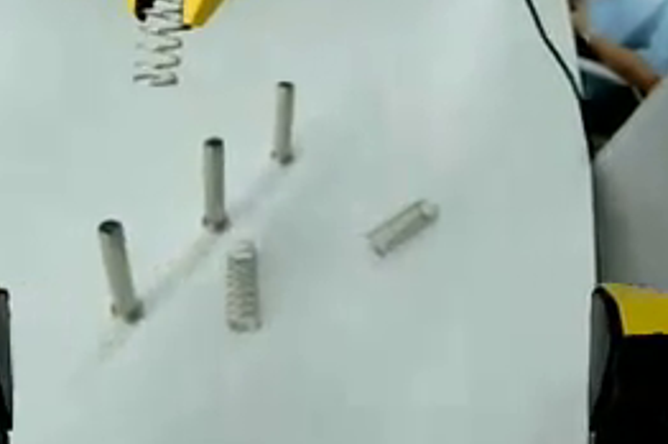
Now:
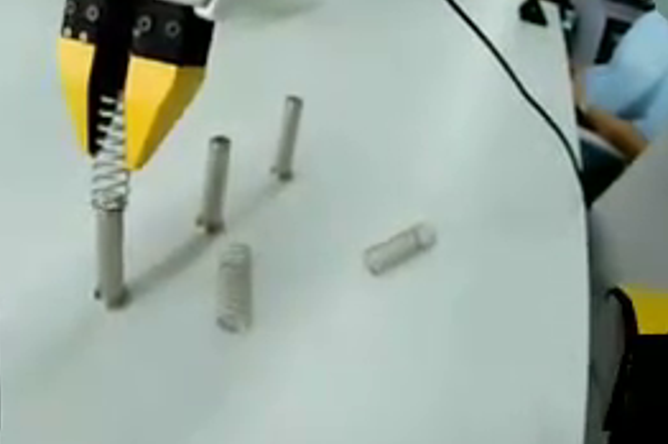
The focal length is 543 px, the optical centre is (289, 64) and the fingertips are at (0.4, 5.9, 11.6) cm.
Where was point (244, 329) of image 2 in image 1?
[253, 327]
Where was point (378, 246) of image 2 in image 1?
[381, 226]
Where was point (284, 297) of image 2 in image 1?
[291, 288]
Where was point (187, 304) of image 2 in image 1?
[197, 308]
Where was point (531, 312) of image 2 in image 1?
[536, 284]
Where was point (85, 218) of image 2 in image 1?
[91, 240]
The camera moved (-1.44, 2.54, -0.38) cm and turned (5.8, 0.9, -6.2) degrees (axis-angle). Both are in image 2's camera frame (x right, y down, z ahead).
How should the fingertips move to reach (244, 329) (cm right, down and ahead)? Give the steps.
Match in image 1: (253, 327)
Lens distortion: noticeable, but triangulation still works here
With the camera's turn undone = (253, 327) rotated by (-5.8, -0.9, 6.2) degrees = (209, 393)
Disparity in y = 393 − 329 = 64 px
Pixels from centre = 393 − 64 = 329 px
Depth = (focal length × move down − pixels from centre × move ahead) ÷ disparity = (543 × 2.54 − 329 × (-0.38)) ÷ 64 = (1379.22 − (-125.02)) ÷ 64 = 1504.24 ÷ 64 = 23.5 cm
Right of the camera ≈ -2.1 cm
Down from the camera ≈ 12.7 cm
Offset = (right, down, depth) − fingertips = (-2.1, 12.7, 23.5) − (0.4, 5.9, 11.6) = (-2.5, 6.8, 11.9) cm
If I closed now, would that point be between the fingertips? no
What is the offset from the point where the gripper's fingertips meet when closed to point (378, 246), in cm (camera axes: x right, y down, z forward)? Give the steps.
Match in image 1: (381, 226)
Lens distortion: small
With the camera's turn undone = (381, 226) rotated by (-5.8, -0.9, 6.2) degrees = (354, 296)
Disparity in y = 296 − 246 = 50 px
Pixels from centre = 296 − 64 = 232 px
Depth = (focal length × move down − pixels from centre × move ahead) ÷ disparity = (543 × 2.54 − 232 × (-0.38)) ÷ 50 = (1379.22 − (-88.16)) ÷ 50 = 1467.38 ÷ 50 = 29.3 cm
Right of the camera ≈ 5.1 cm
Down from the camera ≈ 10.4 cm
Offset = (right, down, depth) − fingertips = (5.1, 10.4, 29.3) − (0.4, 5.9, 11.6) = (4.7, 4.5, 17.7) cm
If I closed now, would that point be between the fingertips? no
